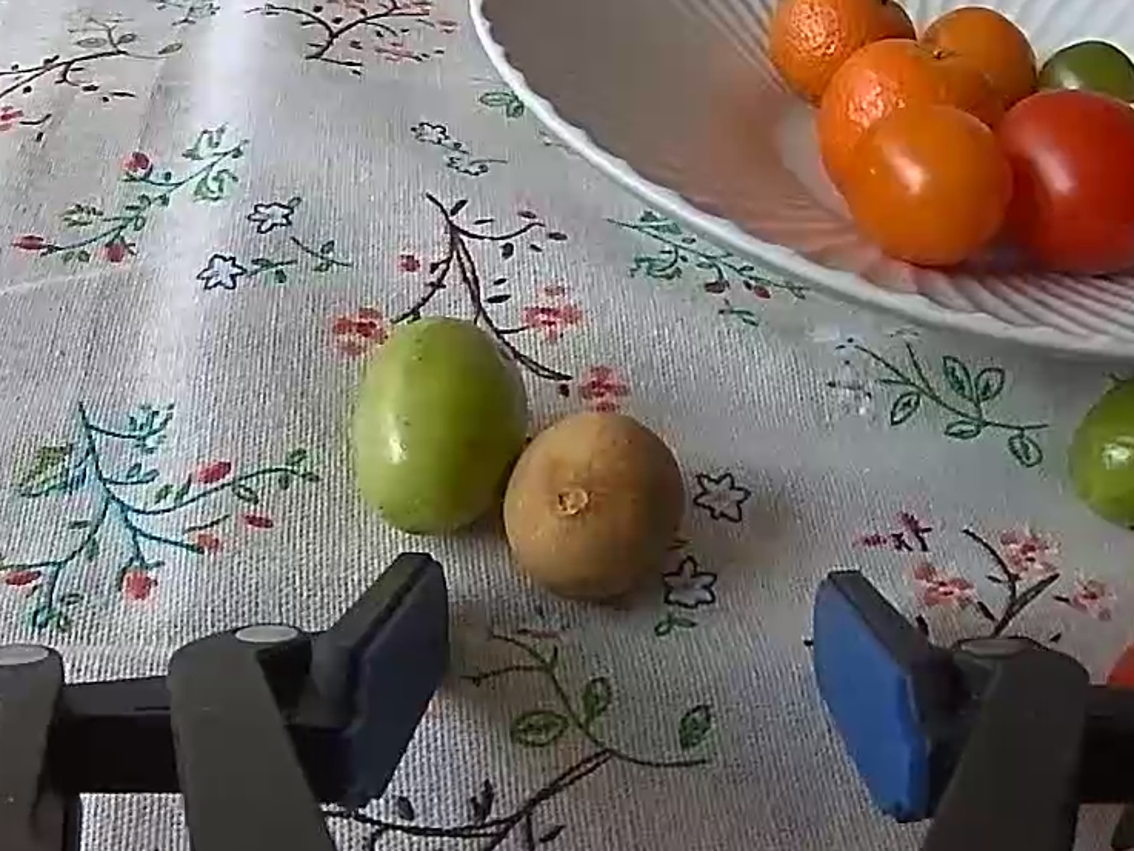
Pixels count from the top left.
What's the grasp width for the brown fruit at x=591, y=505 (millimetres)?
Somewhere near 26mm.
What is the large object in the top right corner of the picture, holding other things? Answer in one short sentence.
It is a white ribbed bowl or dish.
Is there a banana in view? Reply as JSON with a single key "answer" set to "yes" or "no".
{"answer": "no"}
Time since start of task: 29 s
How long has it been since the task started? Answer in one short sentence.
It has been 29 seconds since the task started.
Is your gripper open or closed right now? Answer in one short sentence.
My gripper is open.
